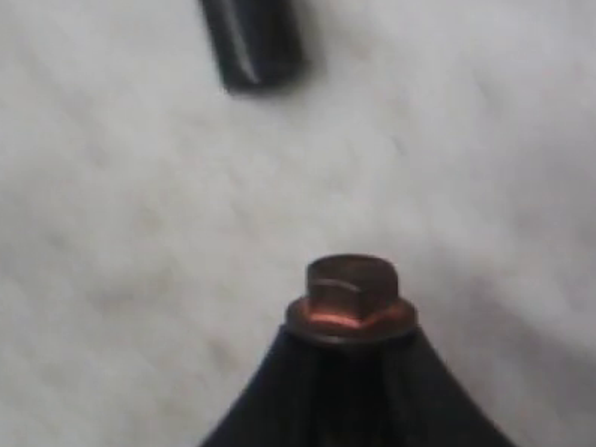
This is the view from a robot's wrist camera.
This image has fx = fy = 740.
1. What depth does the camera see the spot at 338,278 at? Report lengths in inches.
Approximately 4.1 inches
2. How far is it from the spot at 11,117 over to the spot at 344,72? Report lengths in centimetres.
Approximately 8.6 centimetres
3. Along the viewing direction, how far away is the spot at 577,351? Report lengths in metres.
Approximately 0.163 metres
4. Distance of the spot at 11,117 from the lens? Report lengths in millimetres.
Approximately 191 millimetres
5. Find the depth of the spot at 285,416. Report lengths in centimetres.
Approximately 8.8 centimetres
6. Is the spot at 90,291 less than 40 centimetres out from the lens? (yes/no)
Yes
